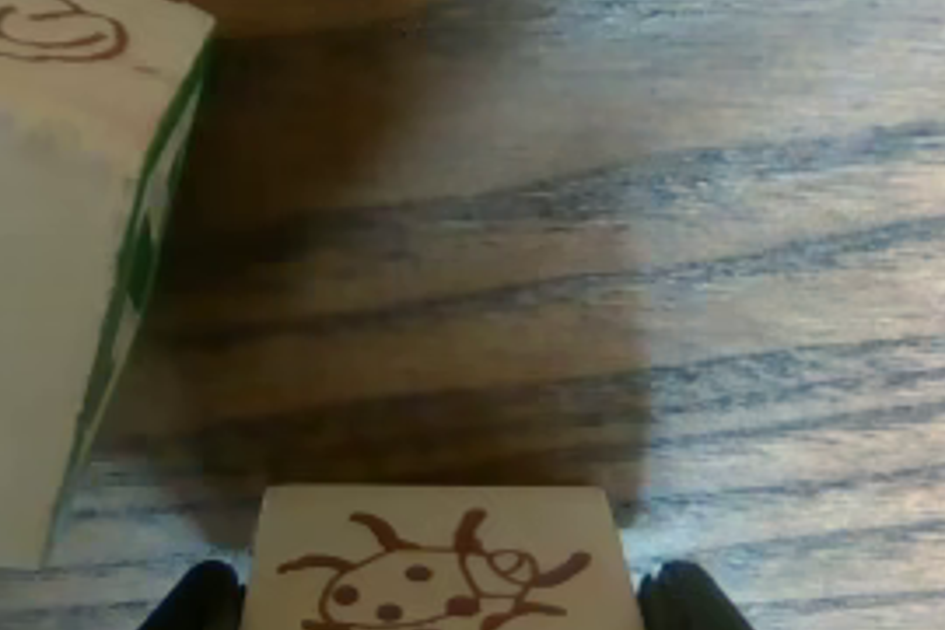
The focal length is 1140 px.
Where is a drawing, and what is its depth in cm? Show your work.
Pixel: (414, 600)
Opposite edges: (328, 586), (579, 571)
Apparent span = √((579 - 328)² + (586 - 571)²) = 251 px
Physical span ≈ 2.0 cm
Depth = focal length · physical span / apparent span = 1140 · 2.0 / 251 = 9.1 cm
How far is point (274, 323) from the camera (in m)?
0.096
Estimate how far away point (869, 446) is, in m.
0.103
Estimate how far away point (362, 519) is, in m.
0.096
